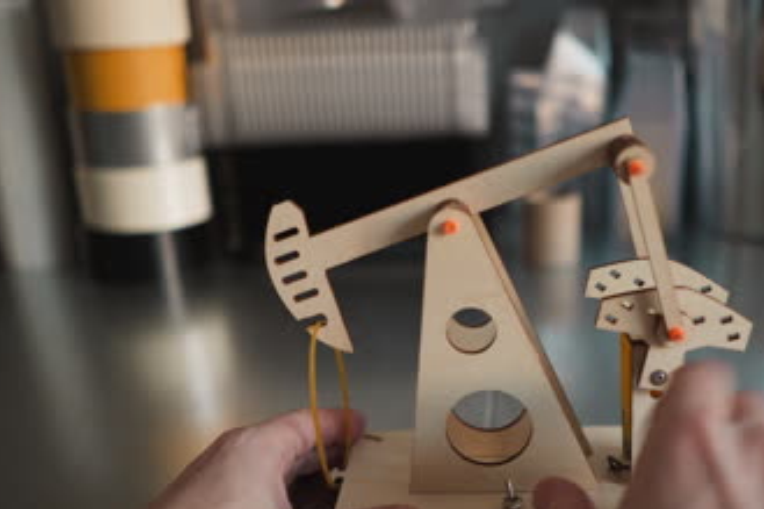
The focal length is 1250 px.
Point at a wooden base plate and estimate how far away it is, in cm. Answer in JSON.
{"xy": [463, 507], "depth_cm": 55.4}
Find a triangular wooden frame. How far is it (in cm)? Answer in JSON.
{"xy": [484, 370], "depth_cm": 56.1}
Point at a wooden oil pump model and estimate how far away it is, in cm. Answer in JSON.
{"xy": [502, 338], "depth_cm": 55.5}
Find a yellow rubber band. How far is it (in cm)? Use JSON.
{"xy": [314, 400], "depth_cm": 59.6}
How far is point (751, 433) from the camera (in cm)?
47.3
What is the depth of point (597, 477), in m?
0.564
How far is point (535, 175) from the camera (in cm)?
54.0
